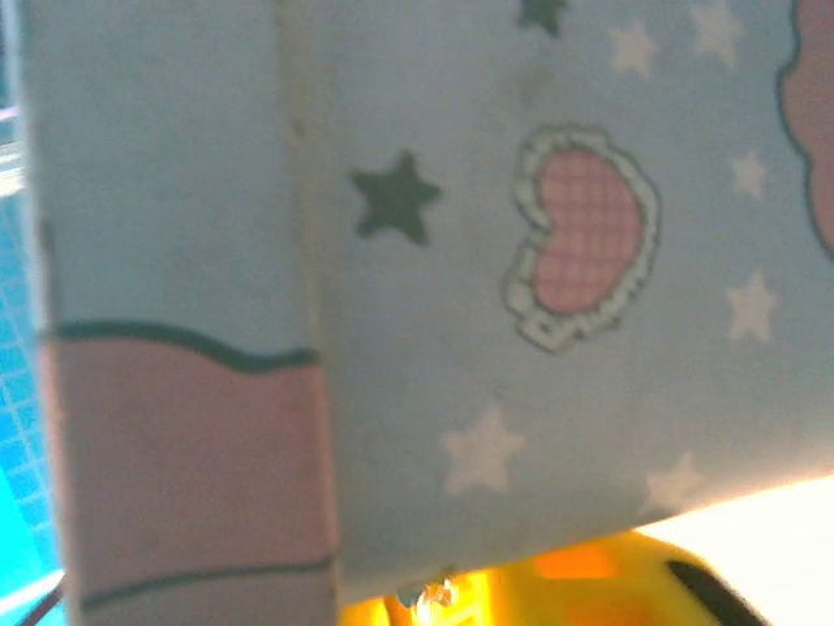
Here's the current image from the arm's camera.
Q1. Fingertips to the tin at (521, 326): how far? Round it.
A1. 2 inches

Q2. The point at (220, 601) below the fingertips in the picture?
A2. yes

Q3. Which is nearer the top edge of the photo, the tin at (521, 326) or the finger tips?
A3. the tin at (521, 326)

